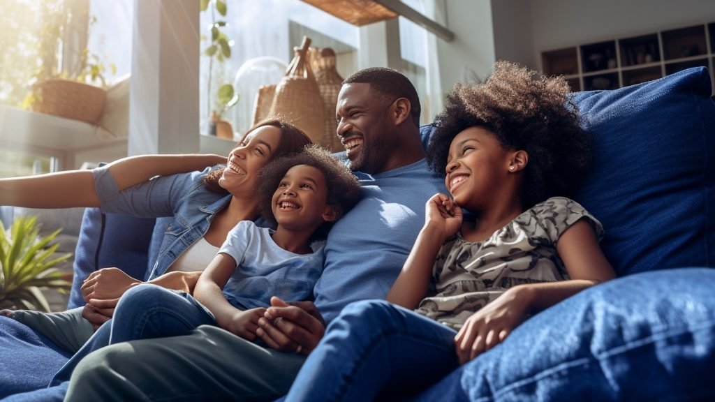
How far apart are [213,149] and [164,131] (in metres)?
0.57

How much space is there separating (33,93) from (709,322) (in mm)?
2842

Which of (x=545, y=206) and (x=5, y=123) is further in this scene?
(x=5, y=123)

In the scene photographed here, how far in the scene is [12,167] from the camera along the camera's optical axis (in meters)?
2.86

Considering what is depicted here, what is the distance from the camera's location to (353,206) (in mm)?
1513

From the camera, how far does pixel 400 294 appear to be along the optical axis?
1179 millimetres

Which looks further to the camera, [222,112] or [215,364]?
[222,112]

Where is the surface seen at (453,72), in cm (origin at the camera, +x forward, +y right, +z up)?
(536, 76, 102)

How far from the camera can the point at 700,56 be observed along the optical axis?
5.51m

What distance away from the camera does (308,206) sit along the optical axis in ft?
4.78

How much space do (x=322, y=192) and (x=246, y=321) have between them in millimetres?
427

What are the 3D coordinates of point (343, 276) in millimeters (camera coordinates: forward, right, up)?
(1329, -27, -149)

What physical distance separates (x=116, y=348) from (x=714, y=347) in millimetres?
758

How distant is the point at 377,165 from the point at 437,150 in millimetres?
240

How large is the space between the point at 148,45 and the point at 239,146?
1040mm

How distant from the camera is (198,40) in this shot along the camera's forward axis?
8.46 feet

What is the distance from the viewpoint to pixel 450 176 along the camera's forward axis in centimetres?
130

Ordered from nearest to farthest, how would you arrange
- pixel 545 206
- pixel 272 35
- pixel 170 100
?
pixel 545 206
pixel 170 100
pixel 272 35

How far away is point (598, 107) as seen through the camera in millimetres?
1321

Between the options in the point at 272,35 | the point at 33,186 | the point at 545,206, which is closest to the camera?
the point at 545,206

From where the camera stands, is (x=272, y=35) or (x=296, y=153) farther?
(x=272, y=35)

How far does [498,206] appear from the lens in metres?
1.26

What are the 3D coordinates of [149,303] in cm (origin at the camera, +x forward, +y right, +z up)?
(106, -33, -16)
